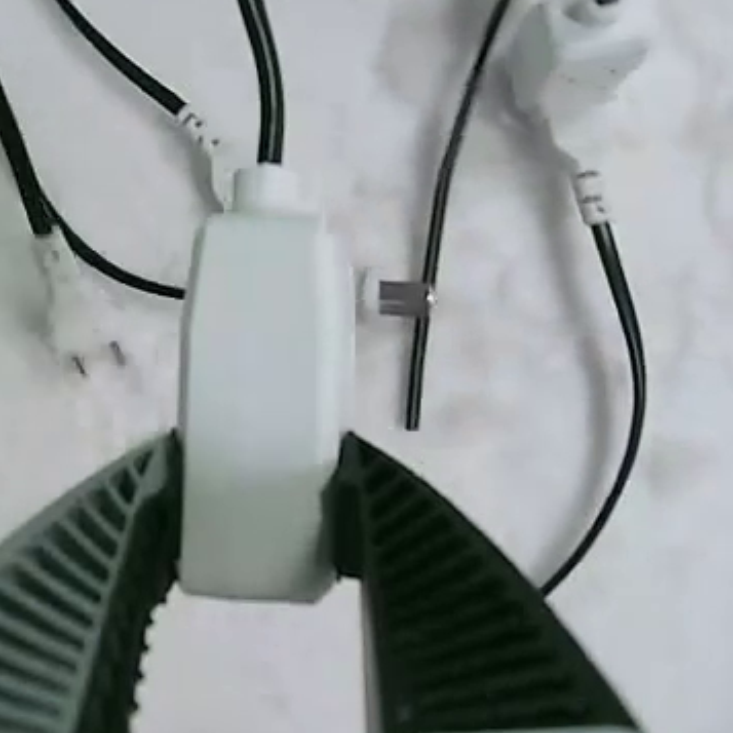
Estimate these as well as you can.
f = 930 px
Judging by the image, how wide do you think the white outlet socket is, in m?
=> 0.022 m.
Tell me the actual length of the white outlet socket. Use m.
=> 0.060 m.
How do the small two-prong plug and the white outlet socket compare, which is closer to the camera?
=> The white outlet socket.
